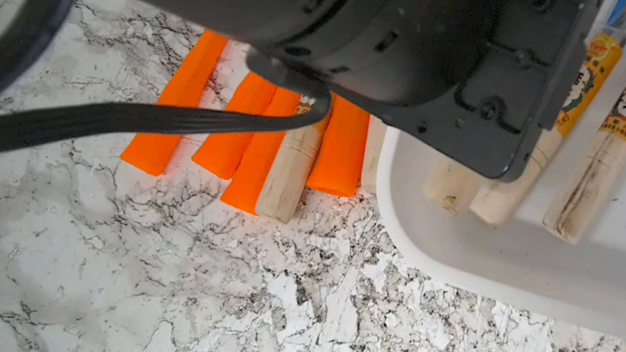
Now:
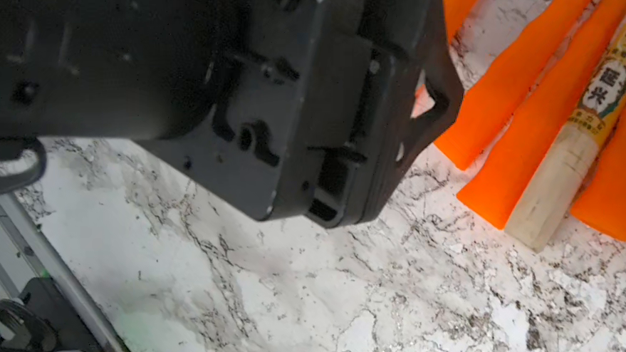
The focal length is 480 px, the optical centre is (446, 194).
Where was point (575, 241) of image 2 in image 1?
[322, 209]
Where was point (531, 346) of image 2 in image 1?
[300, 301]
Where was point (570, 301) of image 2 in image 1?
[324, 256]
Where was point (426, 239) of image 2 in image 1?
[208, 244]
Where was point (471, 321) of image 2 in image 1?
[252, 298]
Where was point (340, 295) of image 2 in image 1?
[139, 316]
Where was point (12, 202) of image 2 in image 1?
out of view
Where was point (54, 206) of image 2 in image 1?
out of view
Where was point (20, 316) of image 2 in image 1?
out of view
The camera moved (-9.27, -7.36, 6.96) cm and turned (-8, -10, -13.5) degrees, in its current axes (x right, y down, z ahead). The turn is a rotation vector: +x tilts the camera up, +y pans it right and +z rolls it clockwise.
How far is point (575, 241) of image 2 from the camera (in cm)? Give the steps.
Same point in image 1: (322, 209)
Lens distortion: small
Corrected for the turn = (322, 209) rotated by (8, 10, 13.5) degrees = (415, 124)
Parallax in x = 415 - 575 = -160 px
Pixels from centre = 415 - 446 = -31 px
Depth = (focal length * move right - pixels from centre * move ahead) / parallax = (480 * (-9.27) - (-31) * 6.96) / (-160) = (-4449.6 - (-215.76)) / (-160) = -4233.84 / (-160) = 26.5 cm
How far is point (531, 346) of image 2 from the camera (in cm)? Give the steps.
Same point in image 1: (300, 301)
Lens distortion: small, but non-square pixels can throw off triangulation
Depth by eye ≈ 25.9 cm
